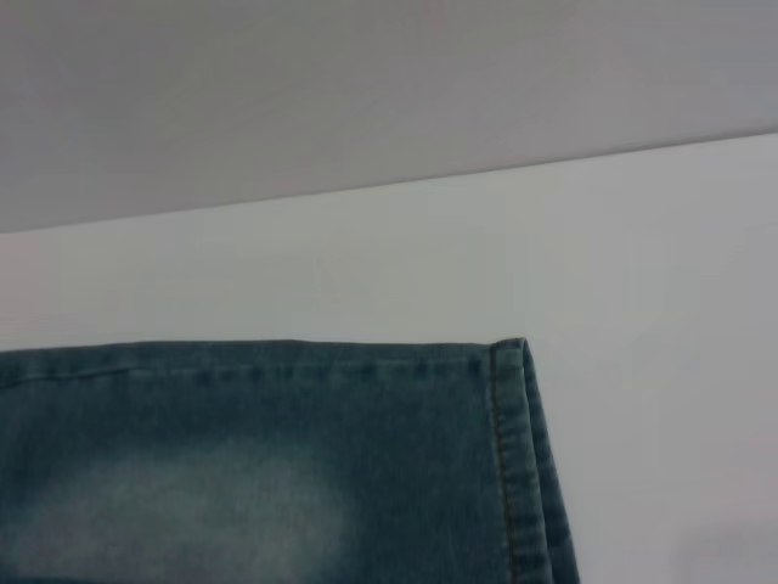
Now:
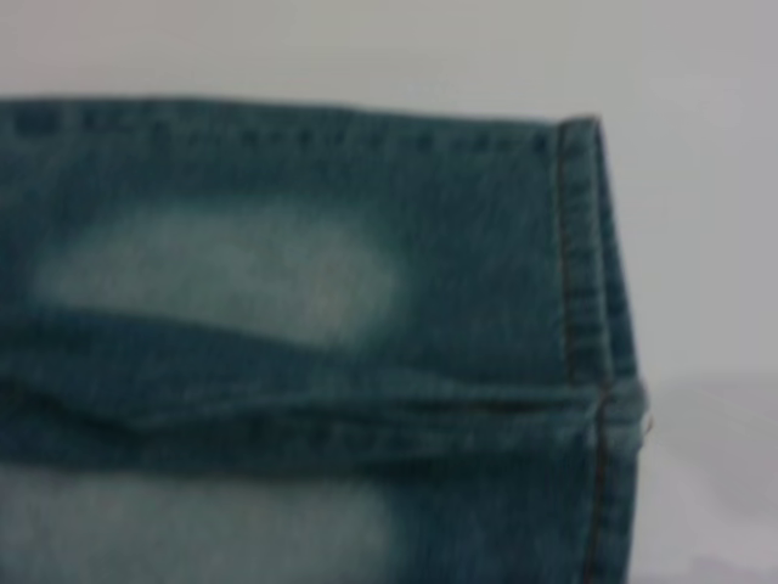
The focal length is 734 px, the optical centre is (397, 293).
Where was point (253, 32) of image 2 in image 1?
[208, 274]
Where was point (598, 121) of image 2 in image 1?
[525, 343]
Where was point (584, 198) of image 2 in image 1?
[518, 421]
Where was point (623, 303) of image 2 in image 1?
[563, 529]
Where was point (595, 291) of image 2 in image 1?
[535, 518]
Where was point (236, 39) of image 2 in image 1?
[192, 281]
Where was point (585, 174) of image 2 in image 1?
[517, 396]
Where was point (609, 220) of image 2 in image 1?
[544, 442]
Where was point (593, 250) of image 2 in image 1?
[531, 474]
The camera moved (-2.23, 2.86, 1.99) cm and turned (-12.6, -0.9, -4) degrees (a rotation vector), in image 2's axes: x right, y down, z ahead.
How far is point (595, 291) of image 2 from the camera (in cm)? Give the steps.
Same point in image 1: (535, 518)
Lens distortion: small
Without the rotation = (535, 518) rotated by (12.6, 0.9, 4) degrees = (531, 359)
Shift in y = 359 - 291 = 68 px
Pixels from centre = 359 - 293 = 66 px
Depth = (focal length * move down - pixels from centre * move ahead) / shift = (734 * 2.86 - 66 * 1.99) / 68 = (2099.24 - 131.34) / 68 = 1967.9 / 68 = 28.9 cm
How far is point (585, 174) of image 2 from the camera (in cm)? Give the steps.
Same point in image 1: (517, 396)
Lens distortion: small
Without the rotation = (517, 396) rotated by (12.6, 0.9, 4) degrees = (526, 242)
Shift in y = 242 - 174 = 68 px
Pixels from centre = 242 - 293 = -51 px
Depth = (focal length * move down - pixels from centre * move ahead) / shift = (734 * 2.86 - (-51) * 1.99) / 68 = (2099.24 - (-101.49)) / 68 = 2200.73 / 68 = 32.4 cm
